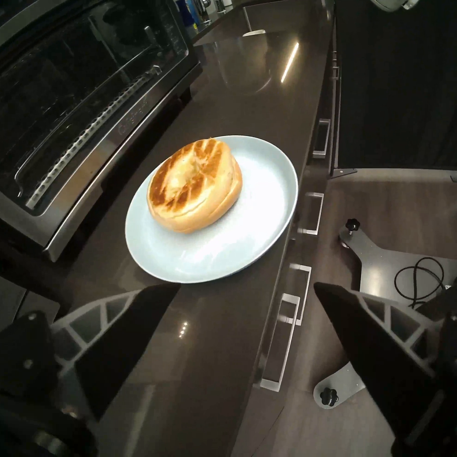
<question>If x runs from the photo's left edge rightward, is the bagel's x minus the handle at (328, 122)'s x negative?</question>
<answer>yes</answer>
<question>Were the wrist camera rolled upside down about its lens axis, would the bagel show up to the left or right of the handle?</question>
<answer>right</answer>
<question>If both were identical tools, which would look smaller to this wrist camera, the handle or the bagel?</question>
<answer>the handle</answer>
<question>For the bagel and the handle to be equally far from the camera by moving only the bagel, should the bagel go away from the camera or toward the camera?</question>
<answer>away from the camera</answer>
